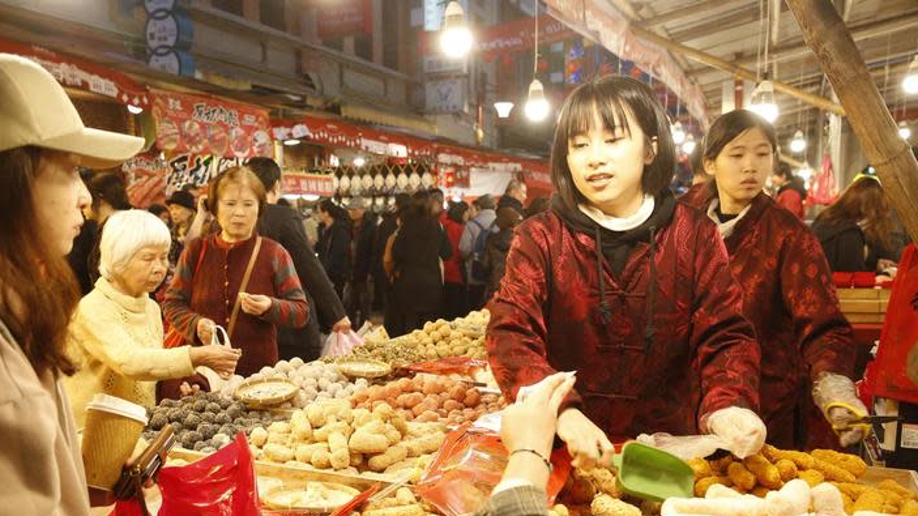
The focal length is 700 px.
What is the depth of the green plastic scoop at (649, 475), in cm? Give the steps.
Endpoints: (616, 472), (694, 472)
Physical size ≈ 22.6 cm
Size in the image = 694 - 616 = 78 px
Distance = focal length · physical size / size in the image = 700 · 22.6 / 78 = 202.8 cm
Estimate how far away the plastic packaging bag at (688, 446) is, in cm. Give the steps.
Endpoints: (638, 441), (726, 444)
Physical size ≈ 26.7 cm
Size in the image = √((726 - 638)² + (444 - 441)²) = 88 px
Distance = focal length · physical size / size in the image = 700 · 26.7 / 88 = 212.4 cm
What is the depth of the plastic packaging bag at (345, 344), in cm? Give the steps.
Endpoints: (323, 345), (363, 342)
Physical size ≈ 30.0 cm
Size in the image = √((363 - 323)² + (345 - 342)²) = 40 px
Distance = focal length · physical size / size in the image = 700 · 30.0 / 40 = 525.0 cm
